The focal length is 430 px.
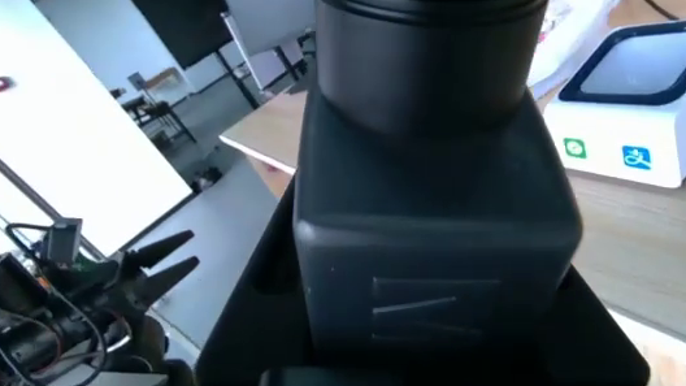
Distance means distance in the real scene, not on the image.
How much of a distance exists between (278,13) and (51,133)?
2347 mm

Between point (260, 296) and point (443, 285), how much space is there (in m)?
0.035

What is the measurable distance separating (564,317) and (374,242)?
43mm

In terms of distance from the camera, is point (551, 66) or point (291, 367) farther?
point (551, 66)

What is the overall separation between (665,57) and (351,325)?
0.318m

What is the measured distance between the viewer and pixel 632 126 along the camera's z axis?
25.7 centimetres

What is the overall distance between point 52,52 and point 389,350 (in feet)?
10.751

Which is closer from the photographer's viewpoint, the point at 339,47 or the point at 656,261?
the point at 339,47

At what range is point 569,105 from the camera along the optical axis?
29.5 cm

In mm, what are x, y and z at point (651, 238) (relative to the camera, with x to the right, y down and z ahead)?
(189, 28, 250)

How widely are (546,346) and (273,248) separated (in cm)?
5.2

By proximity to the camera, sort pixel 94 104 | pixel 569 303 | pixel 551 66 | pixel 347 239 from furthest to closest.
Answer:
1. pixel 94 104
2. pixel 551 66
3. pixel 569 303
4. pixel 347 239

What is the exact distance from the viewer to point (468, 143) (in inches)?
2.45

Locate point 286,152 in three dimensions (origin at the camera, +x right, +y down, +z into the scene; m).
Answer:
(-0.103, -0.074, 0.777)

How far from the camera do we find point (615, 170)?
28.8 cm

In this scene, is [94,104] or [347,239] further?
[94,104]

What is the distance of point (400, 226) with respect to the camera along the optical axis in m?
0.054

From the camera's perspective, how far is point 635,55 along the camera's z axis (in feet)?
0.956

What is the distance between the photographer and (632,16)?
0.464m

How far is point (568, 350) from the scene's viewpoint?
0.068m

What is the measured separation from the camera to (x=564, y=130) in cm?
30.4

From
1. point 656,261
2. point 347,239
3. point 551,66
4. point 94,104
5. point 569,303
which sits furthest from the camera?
point 94,104

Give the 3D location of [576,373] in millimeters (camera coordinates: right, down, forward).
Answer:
(36, 28, 65)
